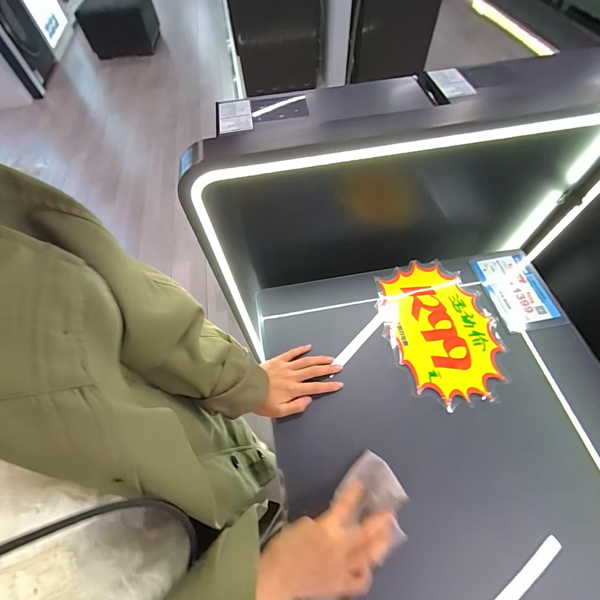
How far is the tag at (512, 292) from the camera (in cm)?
56.8
